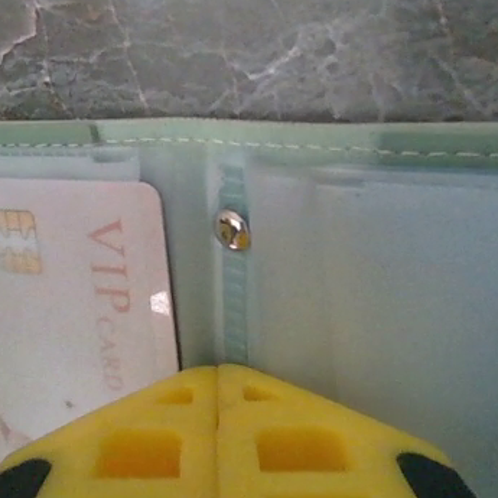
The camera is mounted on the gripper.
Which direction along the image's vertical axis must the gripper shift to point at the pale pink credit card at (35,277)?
Up
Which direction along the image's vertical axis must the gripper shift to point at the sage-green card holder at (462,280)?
Up
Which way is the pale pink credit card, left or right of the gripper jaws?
Left
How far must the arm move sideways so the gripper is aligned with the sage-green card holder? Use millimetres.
32 mm to the right
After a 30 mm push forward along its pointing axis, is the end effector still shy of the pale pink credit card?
No
